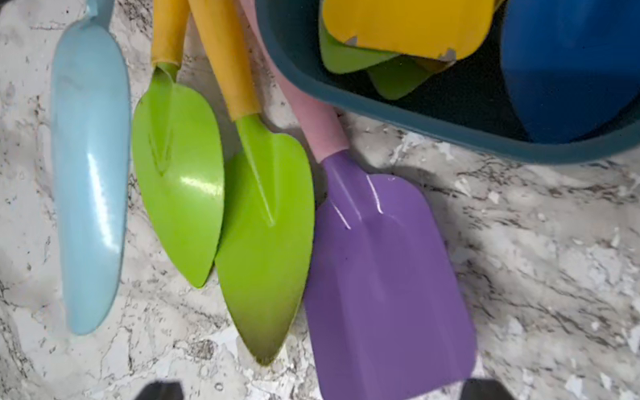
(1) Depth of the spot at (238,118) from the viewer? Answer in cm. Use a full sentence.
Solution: Looking through the camera, the spot at (238,118) is about 28 centimetres away.
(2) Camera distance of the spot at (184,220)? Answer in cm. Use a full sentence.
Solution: The distance from the camera to the spot at (184,220) is 29 centimetres.
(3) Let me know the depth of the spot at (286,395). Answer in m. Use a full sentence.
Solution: From the lens, the spot at (286,395) is about 0.27 metres away.
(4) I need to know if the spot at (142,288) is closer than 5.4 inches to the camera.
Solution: No
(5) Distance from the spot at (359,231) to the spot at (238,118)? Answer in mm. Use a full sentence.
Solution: The segment joining the spot at (238,118) and the spot at (359,231) has a length of 84 millimetres.
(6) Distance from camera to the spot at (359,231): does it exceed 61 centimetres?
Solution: No
